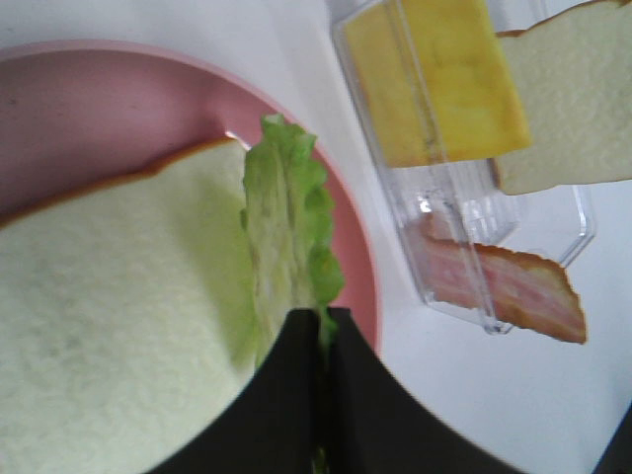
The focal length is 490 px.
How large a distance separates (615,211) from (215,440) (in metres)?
0.52

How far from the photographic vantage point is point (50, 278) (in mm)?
151

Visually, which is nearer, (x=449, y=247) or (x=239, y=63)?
(x=239, y=63)

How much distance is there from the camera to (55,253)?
0.15 m

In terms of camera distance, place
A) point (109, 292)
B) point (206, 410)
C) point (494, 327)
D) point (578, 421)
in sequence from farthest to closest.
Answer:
point (578, 421), point (494, 327), point (206, 410), point (109, 292)

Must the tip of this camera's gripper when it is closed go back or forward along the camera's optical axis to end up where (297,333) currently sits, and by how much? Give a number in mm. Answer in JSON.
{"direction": "back", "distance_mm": 18}

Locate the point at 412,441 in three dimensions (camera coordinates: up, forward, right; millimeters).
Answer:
(-30, 66, 13)

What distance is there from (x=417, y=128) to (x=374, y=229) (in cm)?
6.5

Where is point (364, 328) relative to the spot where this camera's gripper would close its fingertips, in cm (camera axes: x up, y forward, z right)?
(-2.2, 11.3, 2.4)

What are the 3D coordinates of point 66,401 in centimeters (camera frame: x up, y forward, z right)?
(-5.8, 15.5, -7.8)

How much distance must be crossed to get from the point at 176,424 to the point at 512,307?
0.538 ft

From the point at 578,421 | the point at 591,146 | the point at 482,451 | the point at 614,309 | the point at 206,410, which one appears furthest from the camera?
the point at 614,309

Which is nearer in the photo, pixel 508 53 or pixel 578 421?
pixel 508 53

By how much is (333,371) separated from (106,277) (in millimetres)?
100

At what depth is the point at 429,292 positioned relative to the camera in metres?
0.29

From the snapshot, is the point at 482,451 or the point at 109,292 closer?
the point at 482,451

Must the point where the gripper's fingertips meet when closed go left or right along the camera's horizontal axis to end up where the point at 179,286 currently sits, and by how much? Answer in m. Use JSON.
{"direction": "left", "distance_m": 0.049}

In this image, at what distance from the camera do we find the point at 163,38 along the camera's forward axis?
0.20 metres

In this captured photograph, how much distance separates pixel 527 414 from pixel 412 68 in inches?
11.44

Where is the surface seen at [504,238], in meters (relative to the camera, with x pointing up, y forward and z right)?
(-0.017, 0.355, 0.138)

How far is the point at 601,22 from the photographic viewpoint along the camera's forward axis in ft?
0.86

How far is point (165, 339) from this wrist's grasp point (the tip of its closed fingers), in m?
0.08

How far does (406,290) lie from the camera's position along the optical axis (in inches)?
11.57

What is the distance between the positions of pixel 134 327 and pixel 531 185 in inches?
10.50

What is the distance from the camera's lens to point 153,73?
0.575 feet

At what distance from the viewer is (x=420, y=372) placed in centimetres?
30.0

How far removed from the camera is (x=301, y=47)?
249 mm
